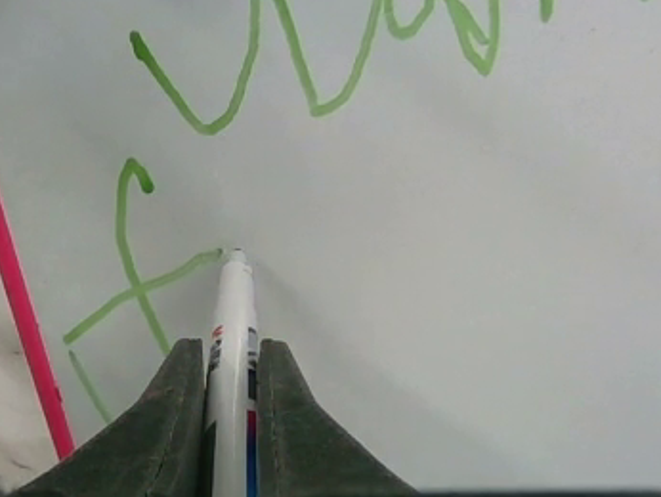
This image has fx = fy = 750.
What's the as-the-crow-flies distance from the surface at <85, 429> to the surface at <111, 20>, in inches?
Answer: ~4.5 in
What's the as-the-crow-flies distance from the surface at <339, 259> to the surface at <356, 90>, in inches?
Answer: ~1.7 in
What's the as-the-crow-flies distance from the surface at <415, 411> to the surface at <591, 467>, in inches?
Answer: ~2.5 in
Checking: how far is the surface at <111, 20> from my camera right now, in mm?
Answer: ~170 mm
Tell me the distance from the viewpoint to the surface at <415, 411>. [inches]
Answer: ~8.8 in
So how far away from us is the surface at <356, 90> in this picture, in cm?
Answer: ~18.5 cm
